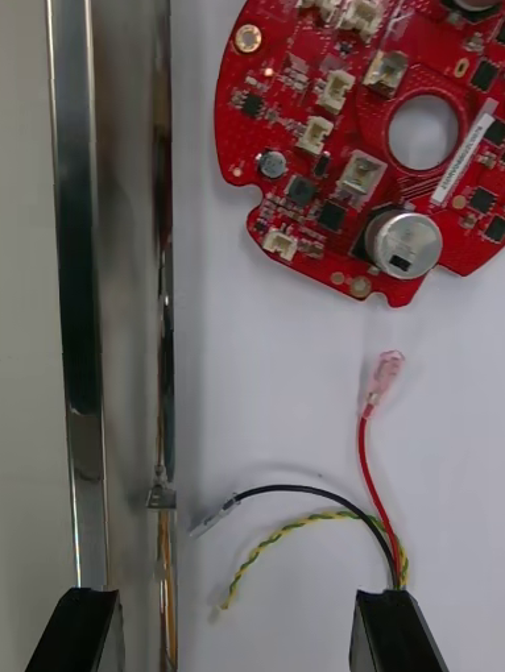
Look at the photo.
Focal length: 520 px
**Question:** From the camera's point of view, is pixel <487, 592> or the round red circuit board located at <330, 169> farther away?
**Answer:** pixel <487, 592>

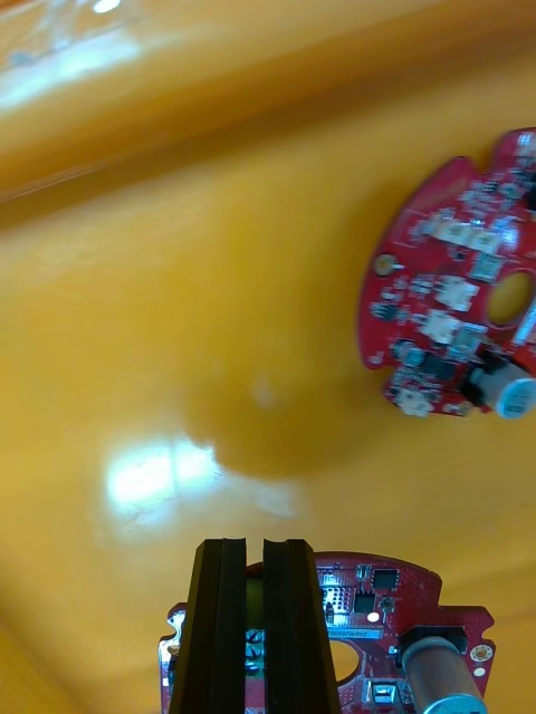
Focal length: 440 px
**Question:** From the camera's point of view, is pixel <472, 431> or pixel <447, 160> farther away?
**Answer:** pixel <472, 431>

